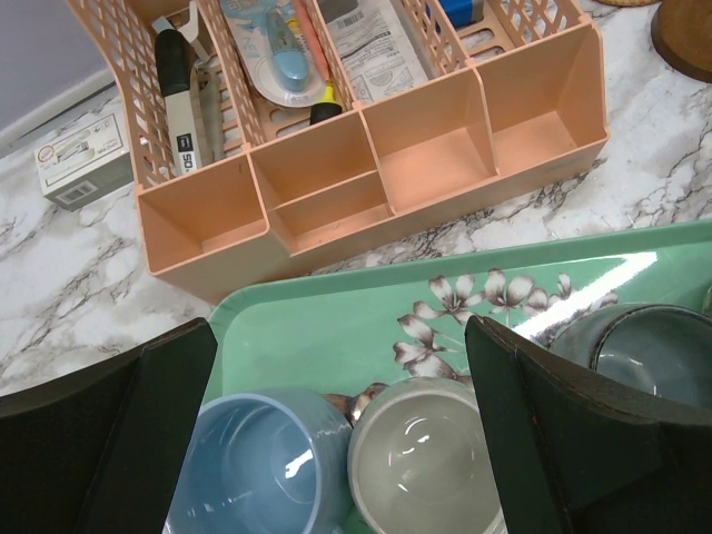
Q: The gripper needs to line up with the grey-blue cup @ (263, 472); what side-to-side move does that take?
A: Left: 6.1 cm.
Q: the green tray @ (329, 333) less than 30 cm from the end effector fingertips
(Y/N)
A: Y.
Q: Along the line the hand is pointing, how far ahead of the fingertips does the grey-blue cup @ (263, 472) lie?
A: 0.7 cm.
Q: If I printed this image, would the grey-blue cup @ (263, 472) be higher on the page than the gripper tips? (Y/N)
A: N.
